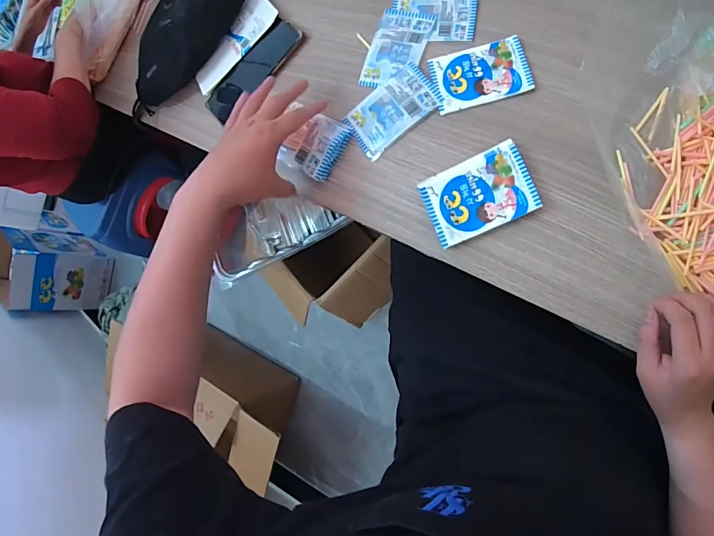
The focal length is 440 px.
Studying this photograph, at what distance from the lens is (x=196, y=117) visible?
0.582 metres

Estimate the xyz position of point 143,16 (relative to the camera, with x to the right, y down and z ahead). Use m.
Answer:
(-0.435, -0.479, 0.692)

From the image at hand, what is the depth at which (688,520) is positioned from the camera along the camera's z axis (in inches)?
10.65

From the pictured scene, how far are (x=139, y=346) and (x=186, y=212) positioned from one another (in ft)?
0.413

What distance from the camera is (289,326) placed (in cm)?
120.6

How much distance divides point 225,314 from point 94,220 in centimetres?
48.5

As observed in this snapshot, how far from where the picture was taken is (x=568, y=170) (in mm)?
385

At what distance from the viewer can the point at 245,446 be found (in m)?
0.943

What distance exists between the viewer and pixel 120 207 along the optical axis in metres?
0.905

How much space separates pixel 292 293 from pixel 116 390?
59.1 centimetres

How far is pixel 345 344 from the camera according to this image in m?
1.138

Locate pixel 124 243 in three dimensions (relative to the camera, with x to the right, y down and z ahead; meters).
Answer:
(-0.566, -0.054, 0.962)

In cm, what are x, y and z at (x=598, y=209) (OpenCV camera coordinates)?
(22.7, -5.4, 37.1)

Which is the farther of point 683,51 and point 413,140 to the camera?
point 413,140

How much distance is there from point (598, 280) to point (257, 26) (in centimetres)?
53.6

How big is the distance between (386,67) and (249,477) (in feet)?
3.027

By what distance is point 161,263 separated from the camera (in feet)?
1.187

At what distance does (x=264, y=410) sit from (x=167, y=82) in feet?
3.035

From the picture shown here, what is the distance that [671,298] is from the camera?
0.305 meters
